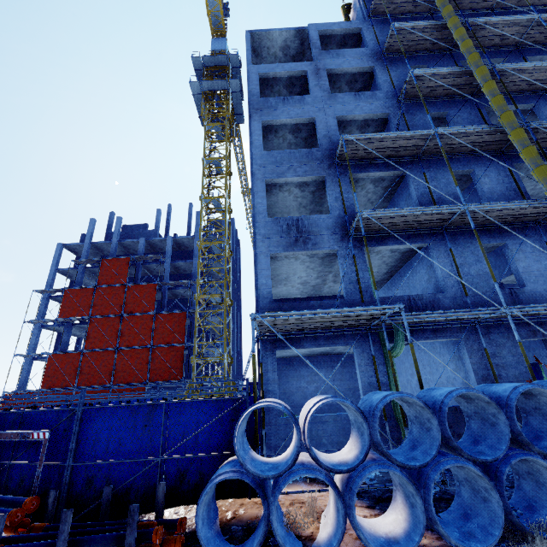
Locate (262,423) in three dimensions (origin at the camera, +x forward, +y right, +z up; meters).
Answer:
(8.96, -0.35, -4.91)

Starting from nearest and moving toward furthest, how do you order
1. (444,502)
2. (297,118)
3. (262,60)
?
(444,502), (297,118), (262,60)

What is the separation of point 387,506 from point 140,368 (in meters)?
31.3

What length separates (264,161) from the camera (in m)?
13.6

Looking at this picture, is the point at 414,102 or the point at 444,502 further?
the point at 414,102

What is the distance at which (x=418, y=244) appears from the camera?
11.7m

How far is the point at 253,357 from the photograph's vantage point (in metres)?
6.87

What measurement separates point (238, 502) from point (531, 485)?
18.6 feet

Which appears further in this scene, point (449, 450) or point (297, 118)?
point (297, 118)

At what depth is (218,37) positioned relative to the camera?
122 feet

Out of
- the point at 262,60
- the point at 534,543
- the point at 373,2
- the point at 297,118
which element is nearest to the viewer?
the point at 534,543

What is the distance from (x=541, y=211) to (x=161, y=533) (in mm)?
15755

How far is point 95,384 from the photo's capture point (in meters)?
30.5

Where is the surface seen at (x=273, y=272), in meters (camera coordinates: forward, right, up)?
(14.73, -0.02, 0.07)

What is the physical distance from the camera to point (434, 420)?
16.2 ft

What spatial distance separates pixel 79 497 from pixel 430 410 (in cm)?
742

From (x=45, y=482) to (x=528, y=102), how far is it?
25.1 m

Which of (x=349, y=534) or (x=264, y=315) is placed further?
(x=264, y=315)

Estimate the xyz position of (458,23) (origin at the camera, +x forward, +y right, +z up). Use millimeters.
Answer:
(13617, 9213, 12447)

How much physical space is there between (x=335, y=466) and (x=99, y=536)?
4.04m

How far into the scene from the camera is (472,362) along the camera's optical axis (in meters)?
9.78

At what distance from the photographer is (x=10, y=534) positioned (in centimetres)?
526

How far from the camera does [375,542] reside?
173 inches
